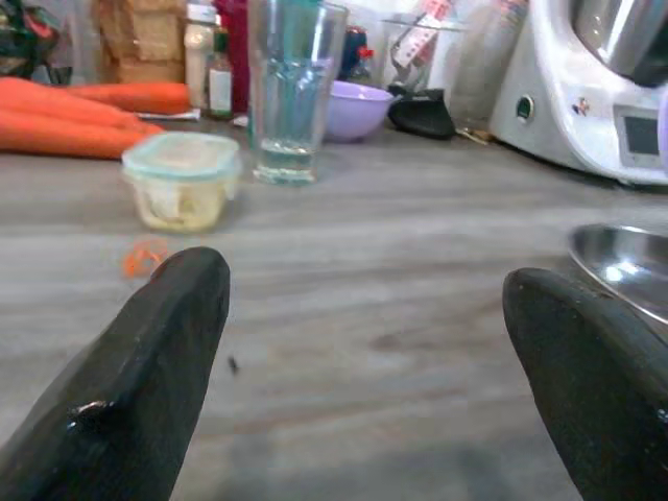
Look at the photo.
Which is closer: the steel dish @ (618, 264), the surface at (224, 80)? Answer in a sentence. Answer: The steel dish @ (618, 264) is closer to the camera.
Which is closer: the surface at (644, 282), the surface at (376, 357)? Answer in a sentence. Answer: The surface at (376, 357) is closer to the camera.
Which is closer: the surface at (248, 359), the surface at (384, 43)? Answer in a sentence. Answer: The surface at (248, 359) is closer to the camera.
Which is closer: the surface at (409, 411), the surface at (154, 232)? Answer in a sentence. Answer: The surface at (409, 411) is closer to the camera.
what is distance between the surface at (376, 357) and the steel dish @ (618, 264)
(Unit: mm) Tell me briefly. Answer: 191 mm or so.
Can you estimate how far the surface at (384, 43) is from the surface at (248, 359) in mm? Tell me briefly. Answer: 621 mm or so.
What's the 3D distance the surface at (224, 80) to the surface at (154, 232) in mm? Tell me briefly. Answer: 340 mm or so.
